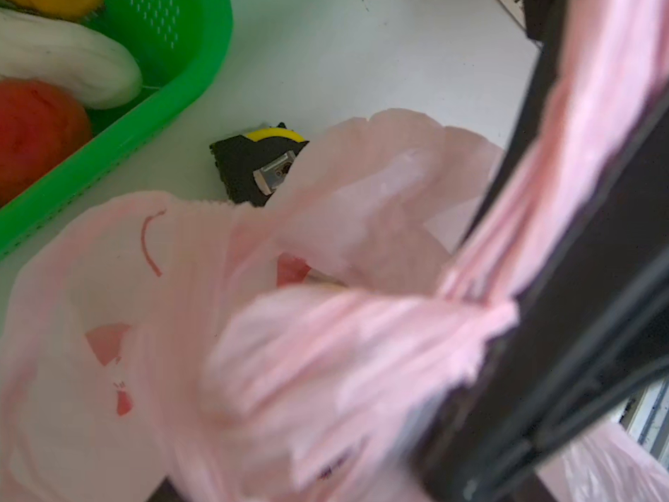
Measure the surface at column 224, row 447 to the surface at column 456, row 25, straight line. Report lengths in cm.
Around 43.1 centimeters.

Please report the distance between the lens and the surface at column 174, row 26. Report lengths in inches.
Around 12.5 inches.

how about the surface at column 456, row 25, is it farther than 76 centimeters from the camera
No.

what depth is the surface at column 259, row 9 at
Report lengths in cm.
Around 37.9 centimeters.

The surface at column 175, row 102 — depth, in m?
Around 0.256 meters.

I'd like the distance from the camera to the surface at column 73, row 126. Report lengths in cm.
Around 27.8 centimeters.

